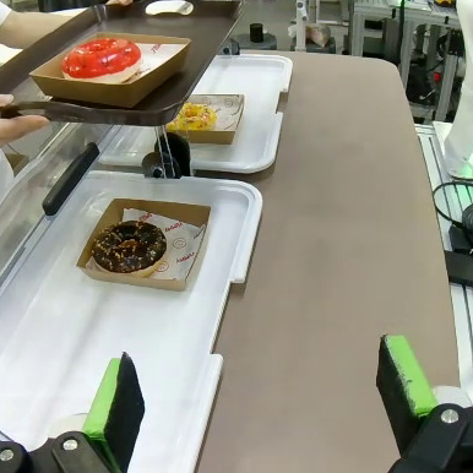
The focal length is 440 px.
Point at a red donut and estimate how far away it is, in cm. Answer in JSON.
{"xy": [101, 60], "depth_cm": 46.5}
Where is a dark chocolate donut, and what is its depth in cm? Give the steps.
Pixel: (130, 245)
Edges: (93, 246), (166, 246)
Apparent size = 166 - 93 = 73 px
Actual size: about 9.0 cm
Distance = focal length * actual size / apparent size = 440 * 9.0 / 73 = 54.2 cm
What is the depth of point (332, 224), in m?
0.59
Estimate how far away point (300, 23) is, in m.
2.42
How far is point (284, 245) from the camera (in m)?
0.57
